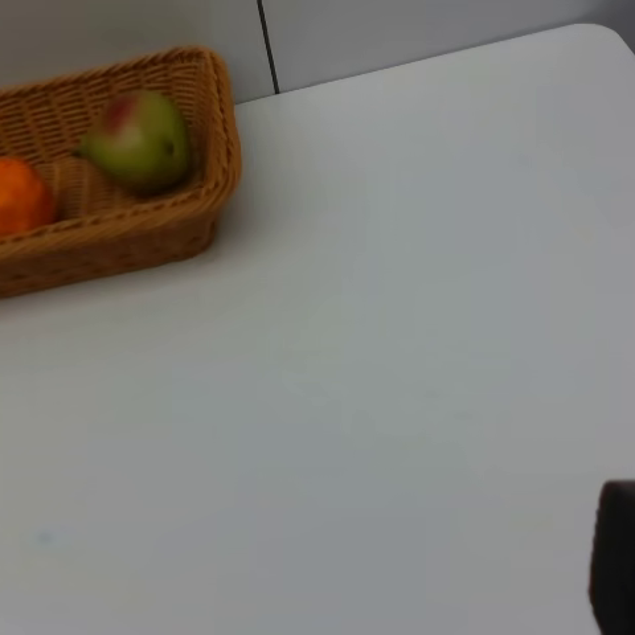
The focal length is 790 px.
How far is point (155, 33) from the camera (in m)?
0.61
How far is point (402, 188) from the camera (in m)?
0.56
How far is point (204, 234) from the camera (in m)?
0.53
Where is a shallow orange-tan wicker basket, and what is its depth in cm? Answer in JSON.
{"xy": [111, 232], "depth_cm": 49.4}
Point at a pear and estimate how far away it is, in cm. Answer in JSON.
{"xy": [138, 142], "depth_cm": 54.7}
